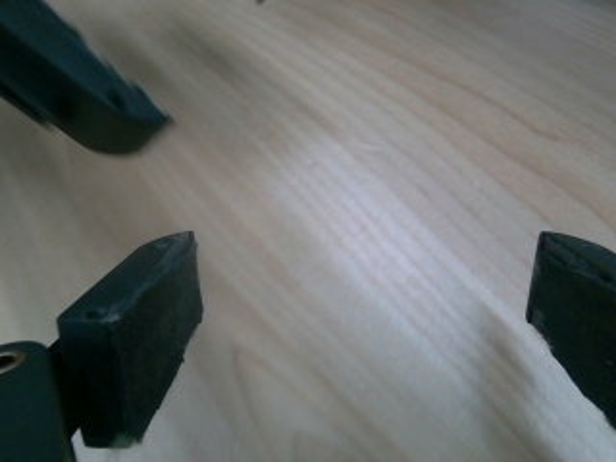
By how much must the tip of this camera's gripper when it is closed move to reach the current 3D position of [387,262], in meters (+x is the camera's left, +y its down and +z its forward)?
(-0.011, 0.004, 0.021)

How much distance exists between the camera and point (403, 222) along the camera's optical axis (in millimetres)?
138

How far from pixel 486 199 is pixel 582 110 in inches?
2.06

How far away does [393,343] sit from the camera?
0.398 feet

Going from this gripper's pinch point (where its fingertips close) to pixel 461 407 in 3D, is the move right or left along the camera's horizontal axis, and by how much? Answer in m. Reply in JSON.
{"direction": "right", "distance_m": 0.027}

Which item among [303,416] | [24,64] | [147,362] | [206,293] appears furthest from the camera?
[206,293]

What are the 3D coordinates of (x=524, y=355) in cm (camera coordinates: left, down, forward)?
(-6.1, 3.5, 11.3)

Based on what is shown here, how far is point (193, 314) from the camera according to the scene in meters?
0.092

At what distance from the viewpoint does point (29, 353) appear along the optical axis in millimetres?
63

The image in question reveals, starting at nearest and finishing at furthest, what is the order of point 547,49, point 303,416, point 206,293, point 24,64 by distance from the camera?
point 24,64 < point 303,416 < point 206,293 < point 547,49

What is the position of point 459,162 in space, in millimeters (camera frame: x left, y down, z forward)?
(-53, -24, 145)

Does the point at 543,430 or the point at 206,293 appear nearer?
the point at 543,430

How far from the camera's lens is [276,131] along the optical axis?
0.542ft

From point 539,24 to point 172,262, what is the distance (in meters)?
0.175

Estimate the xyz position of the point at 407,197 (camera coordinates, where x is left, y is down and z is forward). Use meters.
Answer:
(-0.034, -0.012, 0.142)

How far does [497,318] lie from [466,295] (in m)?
0.011

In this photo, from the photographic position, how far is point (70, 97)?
0.092 meters

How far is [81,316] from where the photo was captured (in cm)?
6.3

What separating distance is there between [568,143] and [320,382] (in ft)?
0.380

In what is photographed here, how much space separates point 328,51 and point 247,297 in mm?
112

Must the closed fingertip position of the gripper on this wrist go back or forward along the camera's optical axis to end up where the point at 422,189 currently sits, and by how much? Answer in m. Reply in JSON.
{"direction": "forward", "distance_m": 0.031}

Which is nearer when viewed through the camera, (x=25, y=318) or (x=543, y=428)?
(x=543, y=428)

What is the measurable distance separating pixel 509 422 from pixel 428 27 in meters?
0.155

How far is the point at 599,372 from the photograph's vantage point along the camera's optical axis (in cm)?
7.1

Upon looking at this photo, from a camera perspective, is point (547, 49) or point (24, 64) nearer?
point (24, 64)

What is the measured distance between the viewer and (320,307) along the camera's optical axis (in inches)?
5.13

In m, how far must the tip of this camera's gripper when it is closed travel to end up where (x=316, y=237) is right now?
0.032
